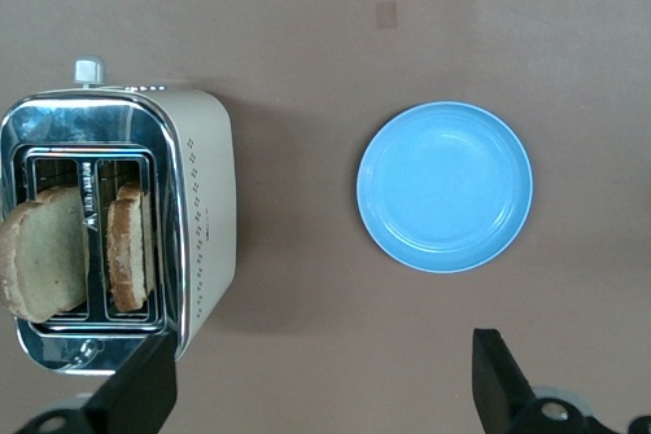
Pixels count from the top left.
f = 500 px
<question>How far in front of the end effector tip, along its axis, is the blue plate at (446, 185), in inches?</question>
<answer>17 inches in the pointing direction.</answer>
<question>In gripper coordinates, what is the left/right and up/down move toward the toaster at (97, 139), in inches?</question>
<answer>The sideways and vertical offset from the gripper's axis to the toaster at (97, 139) is 8 inches to the left and 2 inches up.</answer>
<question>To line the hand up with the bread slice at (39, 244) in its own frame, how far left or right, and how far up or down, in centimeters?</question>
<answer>The gripper should go 24 centimeters to the left and 3 centimeters down.</answer>
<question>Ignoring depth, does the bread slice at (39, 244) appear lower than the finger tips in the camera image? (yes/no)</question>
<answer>No.</answer>
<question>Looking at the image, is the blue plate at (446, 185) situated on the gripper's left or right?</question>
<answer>Looks like right.</answer>
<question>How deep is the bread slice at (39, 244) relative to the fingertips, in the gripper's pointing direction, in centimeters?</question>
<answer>23 centimeters from the fingertips.</answer>
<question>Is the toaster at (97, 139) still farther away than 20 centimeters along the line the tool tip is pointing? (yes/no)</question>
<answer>Yes.</answer>
